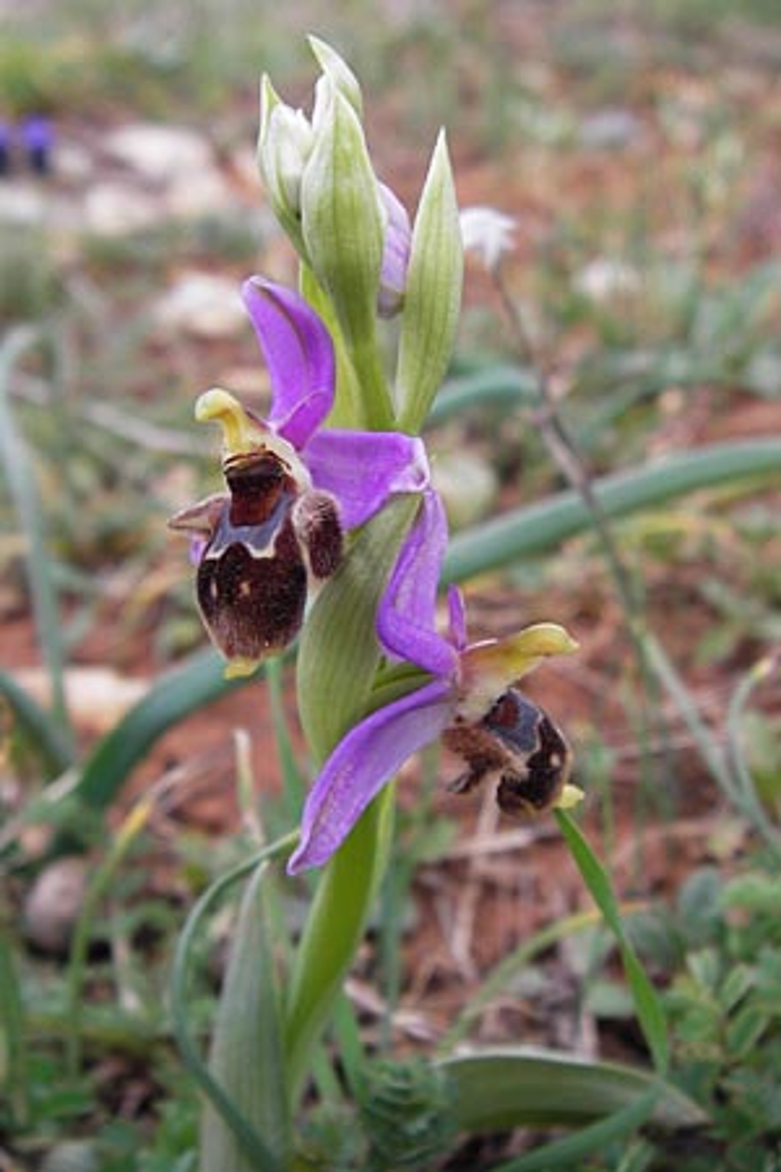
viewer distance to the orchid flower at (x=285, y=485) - 0.14m
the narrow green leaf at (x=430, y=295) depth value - 0.14m
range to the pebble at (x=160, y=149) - 0.49m
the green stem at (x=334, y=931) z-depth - 0.15m
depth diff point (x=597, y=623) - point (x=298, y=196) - 0.11m
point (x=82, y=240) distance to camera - 0.40m
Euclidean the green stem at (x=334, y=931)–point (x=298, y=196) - 0.05m
